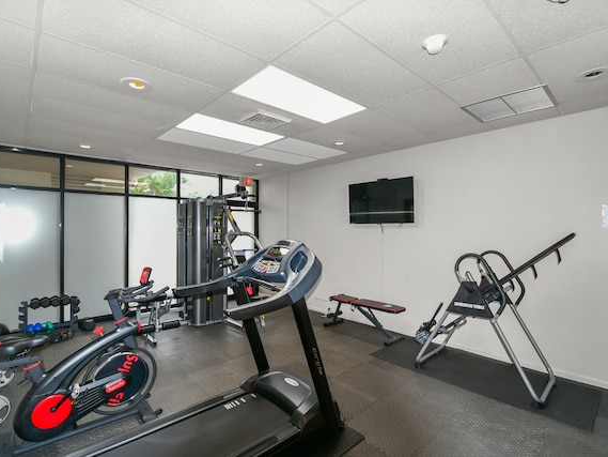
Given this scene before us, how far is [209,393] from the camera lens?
2917 millimetres

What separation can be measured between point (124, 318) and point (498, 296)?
11.6ft

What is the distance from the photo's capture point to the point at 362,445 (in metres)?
2.23

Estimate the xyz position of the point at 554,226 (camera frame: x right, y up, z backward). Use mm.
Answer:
(2634, 23, -3267)

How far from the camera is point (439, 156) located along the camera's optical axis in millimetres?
4163

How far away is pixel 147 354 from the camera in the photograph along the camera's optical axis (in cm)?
276

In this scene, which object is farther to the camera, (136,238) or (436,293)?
(136,238)

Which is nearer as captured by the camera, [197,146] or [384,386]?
[384,386]

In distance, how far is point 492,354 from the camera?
3.69 meters

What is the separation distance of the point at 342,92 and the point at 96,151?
3.94 metres

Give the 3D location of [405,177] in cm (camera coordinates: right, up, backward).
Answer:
(147, 74, -450)

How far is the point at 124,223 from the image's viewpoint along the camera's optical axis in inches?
213

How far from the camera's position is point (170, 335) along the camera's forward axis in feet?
14.9

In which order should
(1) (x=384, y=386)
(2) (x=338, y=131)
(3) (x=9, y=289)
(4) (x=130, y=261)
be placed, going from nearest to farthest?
(1) (x=384, y=386) → (2) (x=338, y=131) → (3) (x=9, y=289) → (4) (x=130, y=261)

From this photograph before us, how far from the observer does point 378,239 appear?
4873 mm

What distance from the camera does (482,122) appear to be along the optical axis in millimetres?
3378

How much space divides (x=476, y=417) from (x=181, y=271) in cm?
449

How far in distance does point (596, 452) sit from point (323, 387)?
1.93m

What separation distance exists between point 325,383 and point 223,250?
358 centimetres

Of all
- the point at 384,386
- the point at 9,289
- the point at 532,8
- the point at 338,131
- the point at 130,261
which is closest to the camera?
the point at 532,8

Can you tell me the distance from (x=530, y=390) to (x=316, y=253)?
3782mm

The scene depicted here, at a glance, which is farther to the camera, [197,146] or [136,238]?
[136,238]

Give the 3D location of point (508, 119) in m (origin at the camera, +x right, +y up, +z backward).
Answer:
(2.15, 1.15, -3.27)
